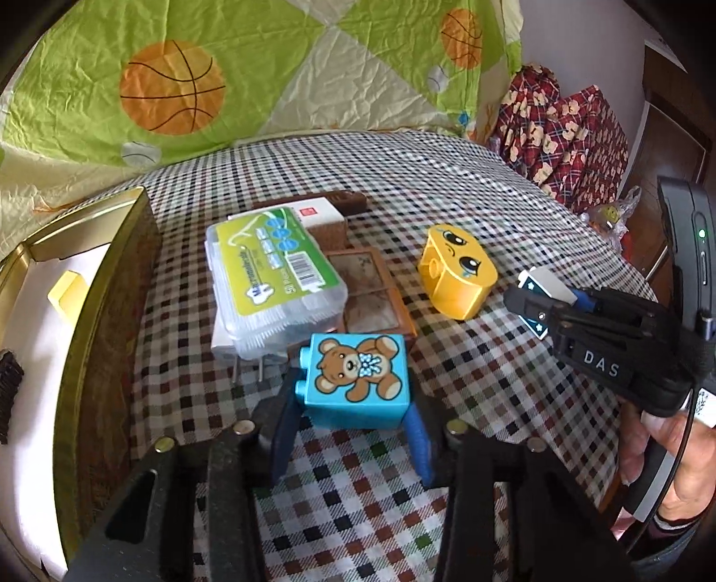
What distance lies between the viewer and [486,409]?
12.4 centimetres

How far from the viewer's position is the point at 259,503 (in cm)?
8.7

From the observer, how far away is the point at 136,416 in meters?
0.100

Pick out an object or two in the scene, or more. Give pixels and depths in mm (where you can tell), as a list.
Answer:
- brown compact (372, 291): 149 mm
- brown bar (345, 202): 221 mm
- small yellow block (67, 291)
- white carton (320, 215): 181 mm
- open gold tin (112, 314)
- green label (273, 278): 108 mm

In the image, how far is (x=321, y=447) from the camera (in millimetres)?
108

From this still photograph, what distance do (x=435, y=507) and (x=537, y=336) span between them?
0.132m

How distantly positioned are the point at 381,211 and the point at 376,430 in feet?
0.639

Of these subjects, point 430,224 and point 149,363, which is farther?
point 430,224

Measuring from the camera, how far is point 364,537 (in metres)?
0.081

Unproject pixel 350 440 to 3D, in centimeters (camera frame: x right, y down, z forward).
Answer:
(0.0, 6.0, 11.1)

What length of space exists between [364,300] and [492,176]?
1.283ft

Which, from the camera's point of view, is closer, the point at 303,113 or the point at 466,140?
the point at 303,113

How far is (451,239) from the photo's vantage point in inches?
6.62

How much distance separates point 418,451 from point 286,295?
0.074 meters

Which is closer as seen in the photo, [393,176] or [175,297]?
[175,297]

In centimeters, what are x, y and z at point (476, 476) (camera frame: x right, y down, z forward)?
(3.2, 4.3, 5.4)

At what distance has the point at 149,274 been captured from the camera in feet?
0.528

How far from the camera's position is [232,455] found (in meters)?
0.061
